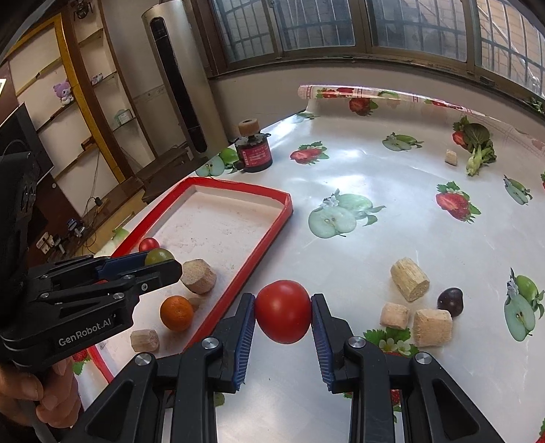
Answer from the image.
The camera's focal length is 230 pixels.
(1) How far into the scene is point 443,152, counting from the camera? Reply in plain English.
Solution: Point 443,152 sits 13.5 inches from the camera.
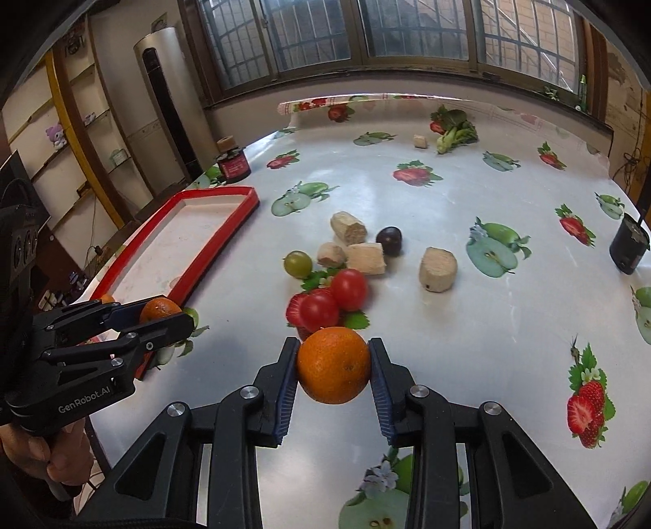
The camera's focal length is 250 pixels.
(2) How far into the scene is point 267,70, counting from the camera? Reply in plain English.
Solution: Point 267,70 sits 52.6 inches from the camera.
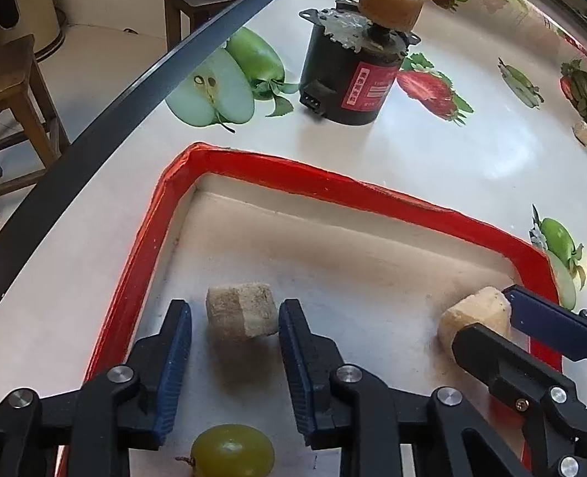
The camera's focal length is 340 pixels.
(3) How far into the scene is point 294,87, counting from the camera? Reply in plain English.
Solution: Point 294,87 sits 8.1 inches from the camera.
